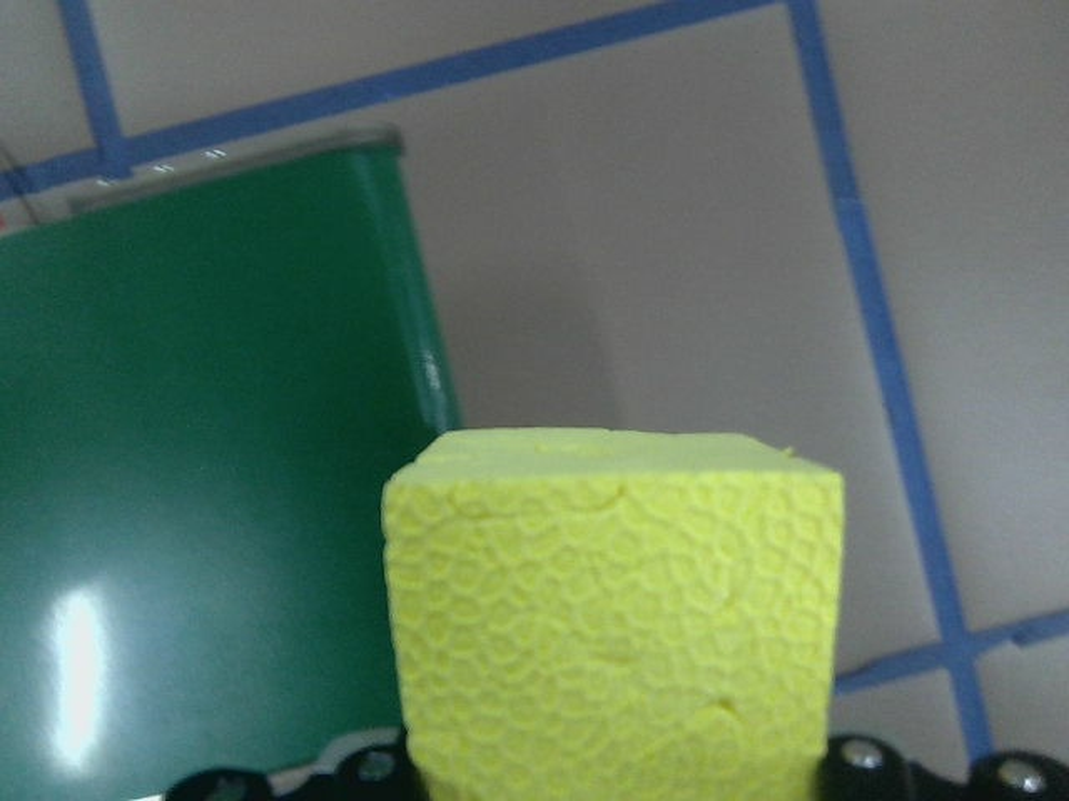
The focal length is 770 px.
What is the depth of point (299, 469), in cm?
20.1
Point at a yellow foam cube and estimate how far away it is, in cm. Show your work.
Location: (613, 599)
Edge pixels: (391, 614), (835, 614)
Size in the image = 835 − 391 = 444 px
Actual size ≈ 6.1 cm
Depth = focal length × actual size ÷ size in the image = 770 × 6.1 ÷ 444 = 10.6 cm
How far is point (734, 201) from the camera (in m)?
0.263
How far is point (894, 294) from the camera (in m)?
0.266
